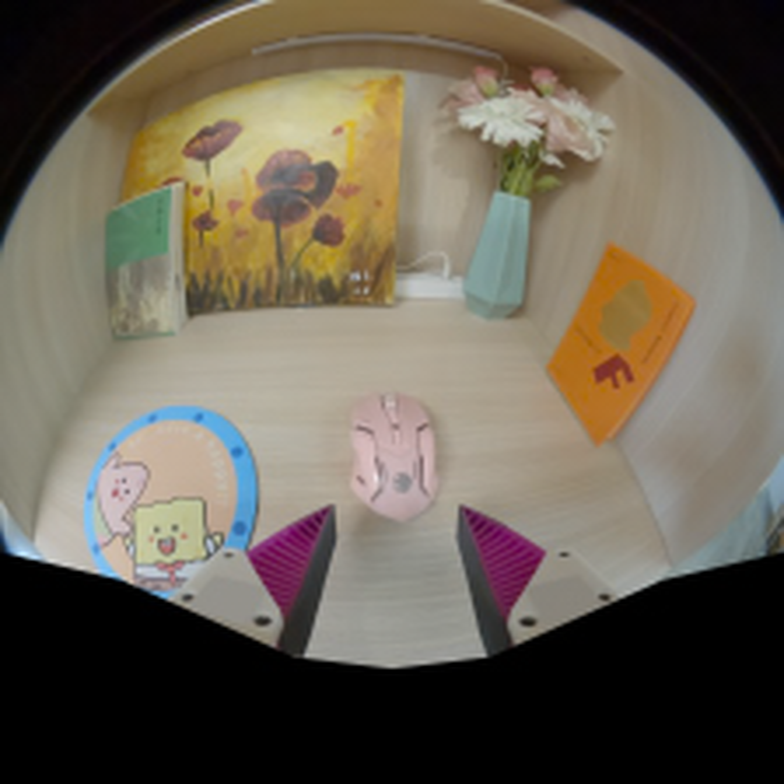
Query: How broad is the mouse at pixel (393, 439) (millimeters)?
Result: 56 mm.
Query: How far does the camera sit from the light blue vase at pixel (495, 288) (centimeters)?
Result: 40.3 cm.
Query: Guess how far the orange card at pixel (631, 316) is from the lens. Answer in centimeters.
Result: 22.6 cm.
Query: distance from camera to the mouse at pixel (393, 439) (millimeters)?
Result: 223 mm.
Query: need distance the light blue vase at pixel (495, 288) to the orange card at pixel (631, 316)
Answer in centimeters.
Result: 21.2 cm.
